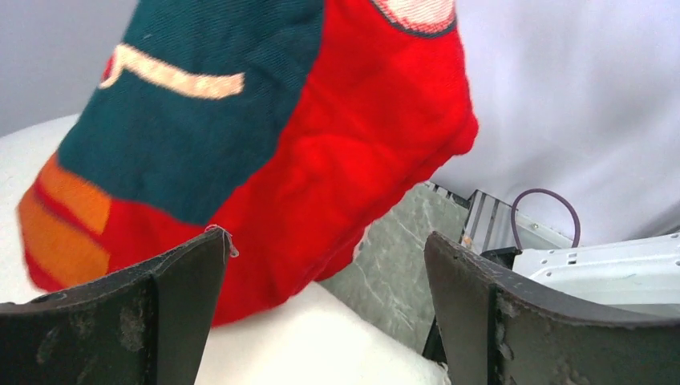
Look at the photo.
**Lateral offset direction of the white pillow at column 305, row 344 relative to the TCP: left or right?**
left

**In the approach direction, what's the distance between the fingertips and the white pillow at column 305, row 344 in centimetres?**
1.1

